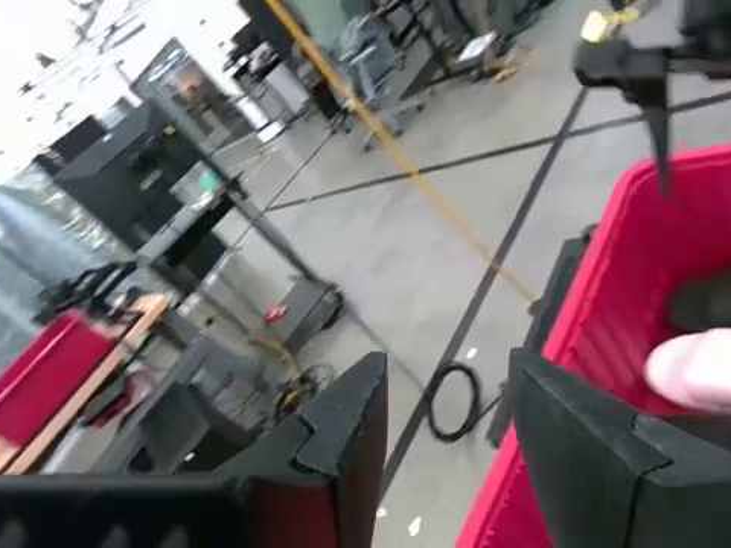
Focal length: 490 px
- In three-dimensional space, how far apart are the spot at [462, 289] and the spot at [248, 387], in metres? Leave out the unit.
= 1.34
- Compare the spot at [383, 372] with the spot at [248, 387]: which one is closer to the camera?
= spot at [383, 372]
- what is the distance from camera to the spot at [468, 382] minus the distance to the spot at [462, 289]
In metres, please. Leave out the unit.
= -0.45
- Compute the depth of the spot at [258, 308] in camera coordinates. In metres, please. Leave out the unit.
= 3.55
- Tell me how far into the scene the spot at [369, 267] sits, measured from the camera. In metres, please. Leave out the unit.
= 3.12
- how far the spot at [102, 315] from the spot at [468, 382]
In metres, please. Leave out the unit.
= 1.87
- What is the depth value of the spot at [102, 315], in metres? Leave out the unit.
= 2.59
